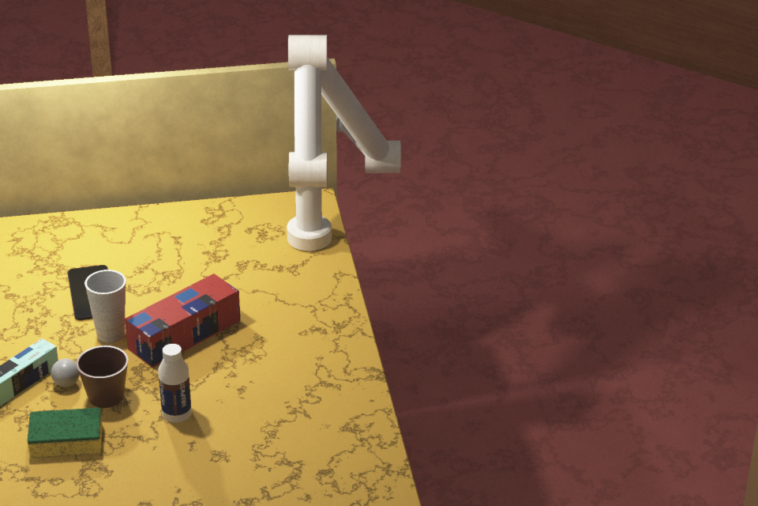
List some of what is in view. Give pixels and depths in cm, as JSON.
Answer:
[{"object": "ball", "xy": [65, 372], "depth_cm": 295.6}, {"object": "cup", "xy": [107, 303], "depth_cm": 302.7}]

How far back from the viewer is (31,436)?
2830 millimetres

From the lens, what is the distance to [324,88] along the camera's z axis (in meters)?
3.263

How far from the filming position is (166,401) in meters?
2.892

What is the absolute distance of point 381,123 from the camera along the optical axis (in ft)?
16.161

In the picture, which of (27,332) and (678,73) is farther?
(678,73)

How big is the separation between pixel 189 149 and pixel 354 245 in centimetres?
108.7

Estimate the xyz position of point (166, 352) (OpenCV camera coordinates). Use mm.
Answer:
(-343, 160, 2851)

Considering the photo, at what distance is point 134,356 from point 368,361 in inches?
15.98

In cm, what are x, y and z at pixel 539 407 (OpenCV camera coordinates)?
(35.9, 34.5, 393.5)

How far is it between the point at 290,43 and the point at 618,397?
1262 mm

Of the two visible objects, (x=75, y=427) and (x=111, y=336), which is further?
(x=111, y=336)

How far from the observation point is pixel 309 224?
329.7cm

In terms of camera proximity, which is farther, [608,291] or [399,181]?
[399,181]

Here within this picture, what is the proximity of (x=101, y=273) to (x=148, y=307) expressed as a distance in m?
0.101

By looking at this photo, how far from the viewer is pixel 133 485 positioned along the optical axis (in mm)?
2789

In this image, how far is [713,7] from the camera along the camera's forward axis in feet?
16.531

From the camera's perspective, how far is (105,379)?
289.3 centimetres
